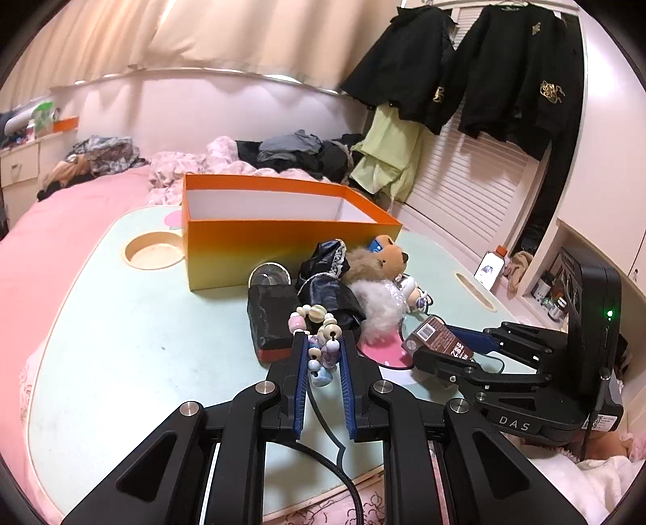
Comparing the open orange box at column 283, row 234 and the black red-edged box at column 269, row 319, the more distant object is the open orange box.
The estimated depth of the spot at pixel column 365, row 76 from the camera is 101.6 cm.
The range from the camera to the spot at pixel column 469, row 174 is 82.7 cm.
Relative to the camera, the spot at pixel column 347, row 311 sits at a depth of 17.5 cm.
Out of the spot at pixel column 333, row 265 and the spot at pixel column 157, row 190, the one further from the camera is the spot at pixel column 157, row 190.
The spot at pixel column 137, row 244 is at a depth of 22.7 cm.
